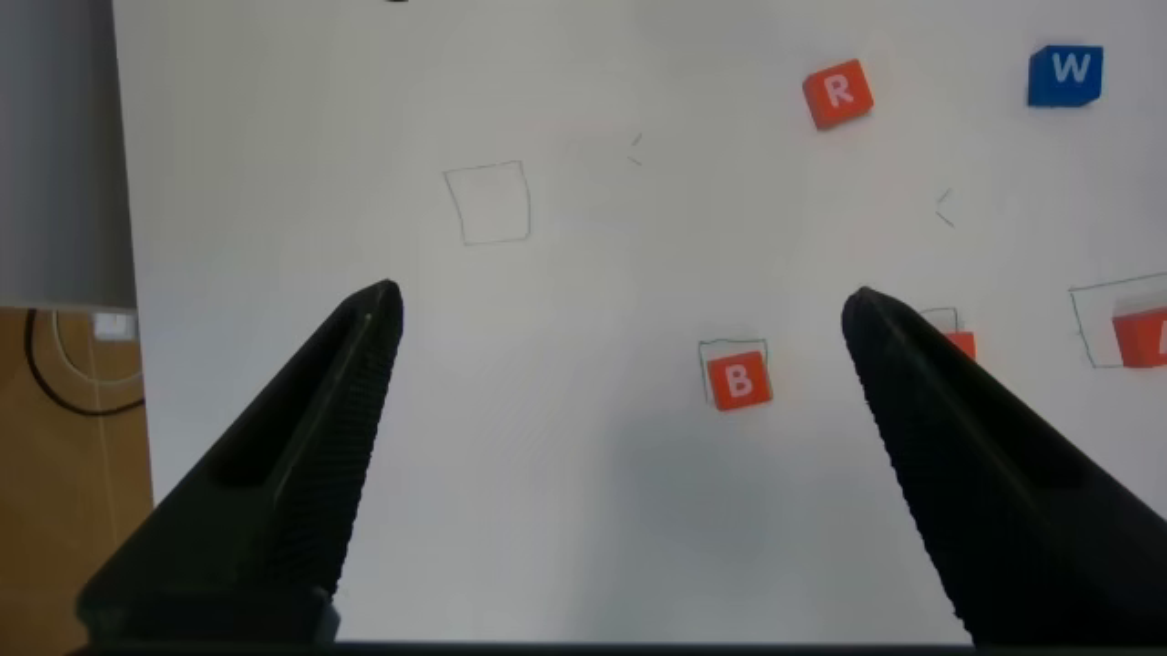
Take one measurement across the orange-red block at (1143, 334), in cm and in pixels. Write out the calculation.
Physical size ≈ 3.0 cm
Endpoints: (1139, 314), (1149, 366)
Size in pixels = sqrt((1149 - 1139)^2 + (366 - 314)^2) = 53 px
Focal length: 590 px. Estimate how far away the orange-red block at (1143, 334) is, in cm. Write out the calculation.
Depth = focal length * physical size / size in pixels = 590 * 3.0 / 53 = 33.4 cm
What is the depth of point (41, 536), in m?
1.15
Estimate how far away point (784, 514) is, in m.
0.35
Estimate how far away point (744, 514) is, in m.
0.35
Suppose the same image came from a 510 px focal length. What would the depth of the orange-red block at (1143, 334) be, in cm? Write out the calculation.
Depth = focal length * physical size / size in pixels = 510 * 3.0 / 53 = 28.9 cm
